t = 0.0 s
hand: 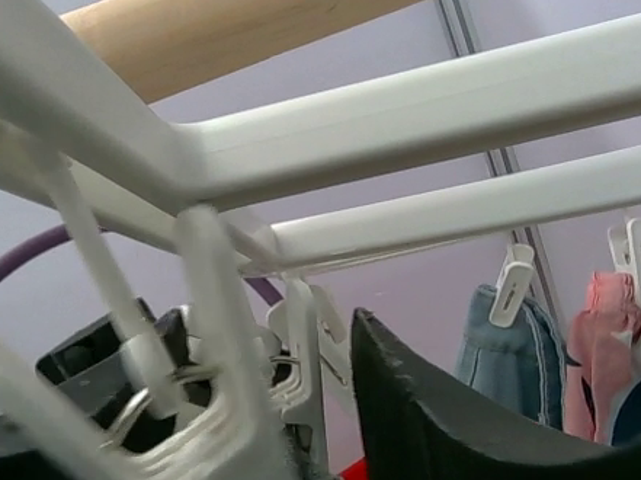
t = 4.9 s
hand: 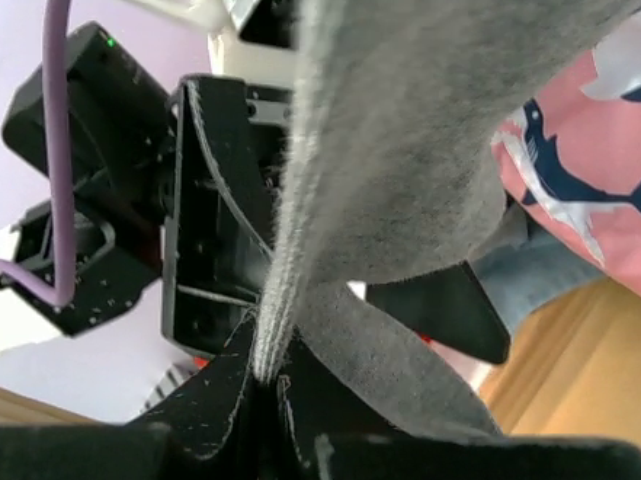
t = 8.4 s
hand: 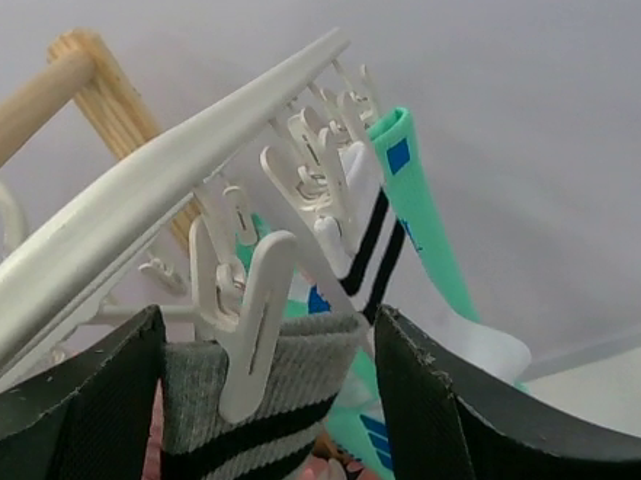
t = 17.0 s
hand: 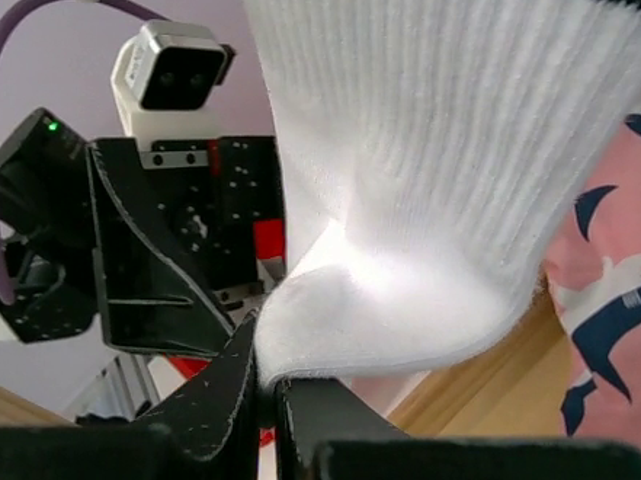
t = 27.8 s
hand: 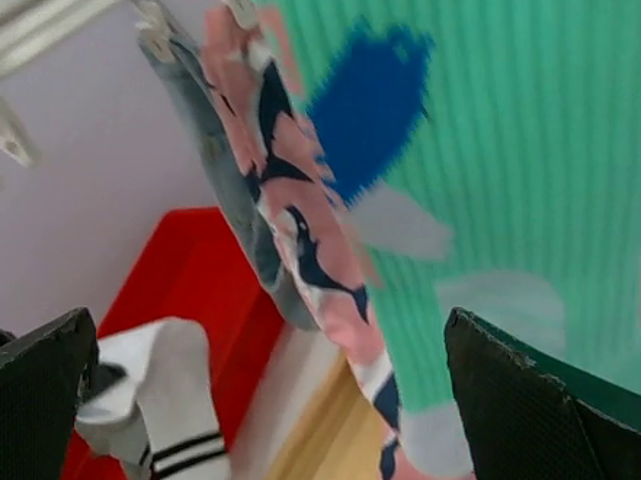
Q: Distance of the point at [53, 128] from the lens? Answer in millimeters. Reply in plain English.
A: The estimated depth of the point at [53, 128] from the camera is 824 millimeters.
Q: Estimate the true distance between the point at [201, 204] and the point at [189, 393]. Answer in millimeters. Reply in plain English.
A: The Euclidean distance from the point at [201, 204] to the point at [189, 393] measures 519 millimeters.
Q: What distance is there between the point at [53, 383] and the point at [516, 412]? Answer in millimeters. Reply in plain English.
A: The actual distance between the point at [53, 383] and the point at [516, 412] is close to 94 millimeters.
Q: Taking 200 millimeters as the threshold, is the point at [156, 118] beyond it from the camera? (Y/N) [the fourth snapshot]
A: Y.
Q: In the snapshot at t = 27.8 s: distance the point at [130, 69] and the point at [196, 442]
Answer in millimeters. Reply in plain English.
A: The distance separating the point at [130, 69] and the point at [196, 442] is roughly 607 millimeters.
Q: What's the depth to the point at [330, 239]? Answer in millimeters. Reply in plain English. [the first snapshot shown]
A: Relative to the camera, the point at [330, 239] sits at a depth of 163 millimeters.
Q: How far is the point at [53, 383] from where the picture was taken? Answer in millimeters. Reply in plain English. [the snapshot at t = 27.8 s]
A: Along the camera's viewing axis, the point at [53, 383] is 117 millimeters out.
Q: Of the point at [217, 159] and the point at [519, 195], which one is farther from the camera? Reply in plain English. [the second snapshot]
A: Of the point at [519, 195] and the point at [217, 159], the more distant from the viewpoint is the point at [519, 195].
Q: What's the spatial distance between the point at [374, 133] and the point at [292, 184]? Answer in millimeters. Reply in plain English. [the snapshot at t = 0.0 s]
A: Straight-line distance, the point at [374, 133] to the point at [292, 184]: 14 millimeters.
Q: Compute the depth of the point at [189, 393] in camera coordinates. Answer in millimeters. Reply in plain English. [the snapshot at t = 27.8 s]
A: Relative to the camera, the point at [189, 393] sits at a depth of 556 millimeters.
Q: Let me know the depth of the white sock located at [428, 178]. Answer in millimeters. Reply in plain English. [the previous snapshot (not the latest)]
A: Along the camera's viewing axis, the white sock located at [428, 178] is 104 millimeters out.
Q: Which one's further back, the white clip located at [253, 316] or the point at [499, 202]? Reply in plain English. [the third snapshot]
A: Between the white clip located at [253, 316] and the point at [499, 202], the one lying at greater depth is the point at [499, 202].
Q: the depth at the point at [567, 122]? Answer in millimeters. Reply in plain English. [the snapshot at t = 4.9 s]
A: The camera sees the point at [567, 122] at a depth of 368 millimeters.
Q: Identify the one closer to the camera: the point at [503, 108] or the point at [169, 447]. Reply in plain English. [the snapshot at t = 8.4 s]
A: Between the point at [503, 108] and the point at [169, 447], the one more in the foreground is the point at [169, 447].
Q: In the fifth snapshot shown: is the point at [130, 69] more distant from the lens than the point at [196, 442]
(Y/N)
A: Y.
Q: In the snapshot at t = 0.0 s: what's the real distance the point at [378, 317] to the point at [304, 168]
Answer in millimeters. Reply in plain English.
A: The estimated distance from the point at [304, 168] to the point at [378, 317] is 758 millimeters.
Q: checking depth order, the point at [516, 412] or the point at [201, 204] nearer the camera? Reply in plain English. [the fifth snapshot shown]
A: Between the point at [201, 204] and the point at [516, 412], the nearer to the camera turns out to be the point at [516, 412].
